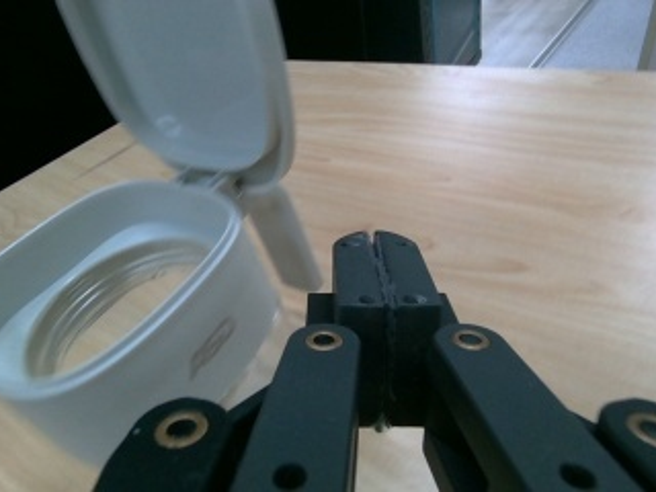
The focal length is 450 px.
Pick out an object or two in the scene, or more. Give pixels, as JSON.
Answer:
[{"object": "jar", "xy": [95, 316]}]

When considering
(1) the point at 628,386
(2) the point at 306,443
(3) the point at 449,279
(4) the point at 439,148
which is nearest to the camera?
(2) the point at 306,443

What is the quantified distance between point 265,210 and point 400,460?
0.11m

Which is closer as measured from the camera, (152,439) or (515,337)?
(152,439)

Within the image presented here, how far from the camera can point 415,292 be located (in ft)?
0.28

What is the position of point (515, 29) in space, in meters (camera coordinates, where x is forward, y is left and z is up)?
(2.166, -0.924, 1.067)

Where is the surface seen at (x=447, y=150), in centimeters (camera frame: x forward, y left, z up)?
(31.6, -8.6, 6.8)

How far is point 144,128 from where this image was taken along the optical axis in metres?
0.16

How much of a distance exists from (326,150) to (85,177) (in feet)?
0.77

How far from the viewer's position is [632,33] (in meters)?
1.85

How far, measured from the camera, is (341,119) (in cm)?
39.1

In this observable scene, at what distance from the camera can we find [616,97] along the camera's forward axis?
1.060ft

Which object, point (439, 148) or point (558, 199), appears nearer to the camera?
point (558, 199)

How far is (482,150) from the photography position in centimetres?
30.7

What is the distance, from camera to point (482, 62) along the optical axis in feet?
6.37

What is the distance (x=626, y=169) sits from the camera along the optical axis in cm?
26.1

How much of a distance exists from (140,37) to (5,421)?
0.648 feet

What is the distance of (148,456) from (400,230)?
224 mm
